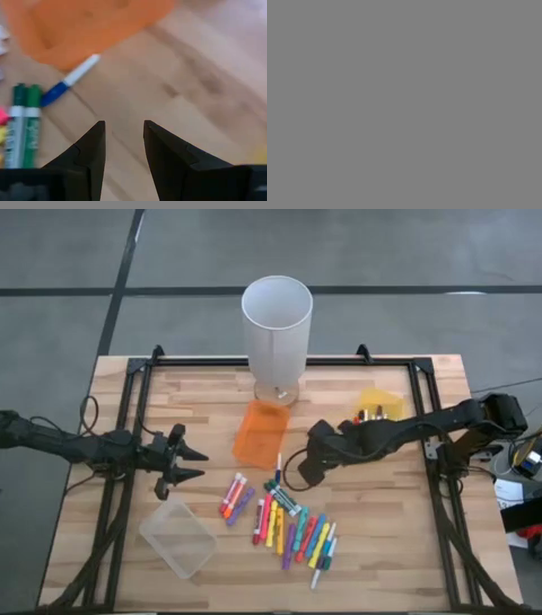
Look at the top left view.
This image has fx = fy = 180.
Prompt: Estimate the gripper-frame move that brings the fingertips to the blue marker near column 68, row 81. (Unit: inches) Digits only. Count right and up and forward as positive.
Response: -2.4, 0.0, 4.5

